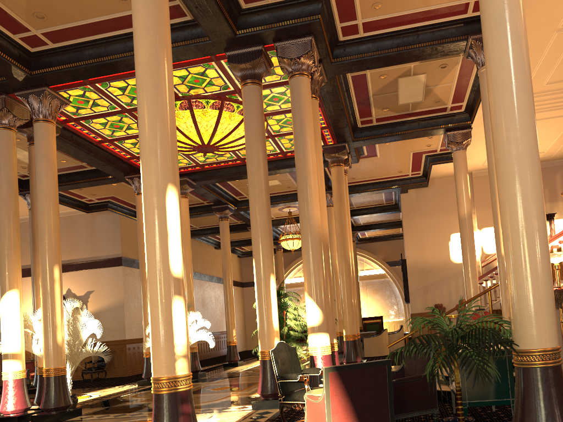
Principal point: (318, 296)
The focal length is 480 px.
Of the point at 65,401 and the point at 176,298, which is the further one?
the point at 65,401

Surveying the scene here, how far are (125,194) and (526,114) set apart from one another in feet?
49.0

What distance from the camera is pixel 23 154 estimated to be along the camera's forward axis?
12049 millimetres

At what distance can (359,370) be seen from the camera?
409cm

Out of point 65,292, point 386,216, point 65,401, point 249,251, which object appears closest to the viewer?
point 65,401

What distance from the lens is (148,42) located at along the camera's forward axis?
4.49 meters

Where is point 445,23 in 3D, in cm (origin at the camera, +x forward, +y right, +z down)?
(813, 209, -463)

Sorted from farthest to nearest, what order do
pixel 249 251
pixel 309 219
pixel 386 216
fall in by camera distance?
pixel 249 251, pixel 386 216, pixel 309 219

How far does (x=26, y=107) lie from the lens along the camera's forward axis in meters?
9.05

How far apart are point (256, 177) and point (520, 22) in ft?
15.6

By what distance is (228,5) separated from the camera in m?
7.08

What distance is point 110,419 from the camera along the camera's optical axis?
7.93m

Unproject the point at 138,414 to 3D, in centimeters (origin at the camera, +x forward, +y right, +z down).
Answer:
(818, -307, 203)

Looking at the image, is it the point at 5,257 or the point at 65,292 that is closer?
the point at 5,257

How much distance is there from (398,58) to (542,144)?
870 cm

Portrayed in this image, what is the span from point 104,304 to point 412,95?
1284 centimetres

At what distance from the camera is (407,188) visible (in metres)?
17.5

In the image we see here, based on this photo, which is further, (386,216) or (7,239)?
(386,216)

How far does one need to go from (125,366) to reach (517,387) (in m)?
15.9

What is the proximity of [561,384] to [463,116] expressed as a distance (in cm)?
978

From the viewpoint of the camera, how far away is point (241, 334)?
29.6 m

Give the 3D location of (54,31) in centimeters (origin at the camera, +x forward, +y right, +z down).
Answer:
(747, -420, -415)

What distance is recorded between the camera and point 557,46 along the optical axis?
9.47 metres
